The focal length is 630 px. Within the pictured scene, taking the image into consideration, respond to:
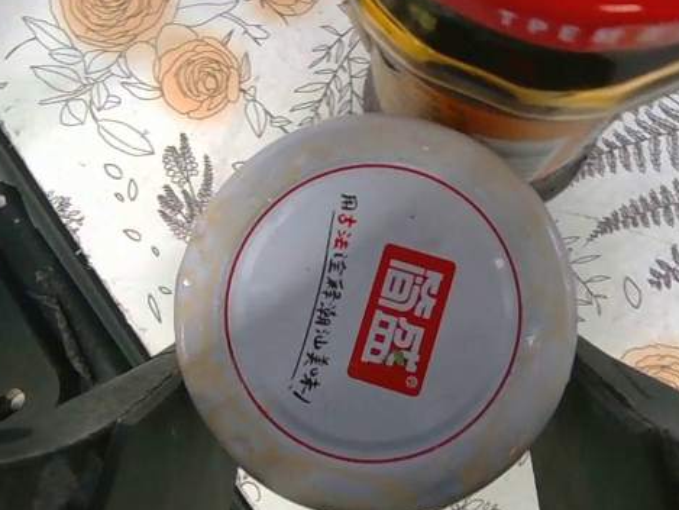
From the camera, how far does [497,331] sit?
0.296 feet

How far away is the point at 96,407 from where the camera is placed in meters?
0.091

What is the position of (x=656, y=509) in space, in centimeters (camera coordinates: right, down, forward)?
(3.5, 2.8, 6.7)

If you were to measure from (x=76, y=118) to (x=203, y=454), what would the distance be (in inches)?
5.42

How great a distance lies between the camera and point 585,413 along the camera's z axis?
0.092 m

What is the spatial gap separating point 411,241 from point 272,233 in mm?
21

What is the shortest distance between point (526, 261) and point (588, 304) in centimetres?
10.3

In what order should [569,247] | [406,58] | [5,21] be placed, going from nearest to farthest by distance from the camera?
[406,58]
[569,247]
[5,21]

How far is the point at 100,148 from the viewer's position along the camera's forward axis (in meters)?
0.203

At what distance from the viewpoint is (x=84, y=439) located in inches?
3.01

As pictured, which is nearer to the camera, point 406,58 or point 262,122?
point 406,58

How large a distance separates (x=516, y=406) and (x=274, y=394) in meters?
0.035

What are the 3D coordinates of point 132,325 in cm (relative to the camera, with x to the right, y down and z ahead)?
(-6.2, 2.1, 19.6)

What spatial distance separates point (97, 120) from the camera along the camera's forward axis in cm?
20.4

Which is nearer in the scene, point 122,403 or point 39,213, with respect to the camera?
point 122,403

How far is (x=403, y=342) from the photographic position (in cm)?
9.1

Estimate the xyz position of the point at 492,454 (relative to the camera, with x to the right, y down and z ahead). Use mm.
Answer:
(22, 29, 89)

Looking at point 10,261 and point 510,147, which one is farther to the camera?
point 10,261

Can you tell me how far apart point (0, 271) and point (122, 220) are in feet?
0.124

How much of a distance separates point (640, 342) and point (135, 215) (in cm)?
15.8

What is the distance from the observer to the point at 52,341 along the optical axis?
7.62 inches

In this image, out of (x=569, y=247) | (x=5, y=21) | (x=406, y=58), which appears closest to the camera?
(x=406, y=58)

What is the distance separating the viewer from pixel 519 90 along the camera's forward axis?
0.074 m
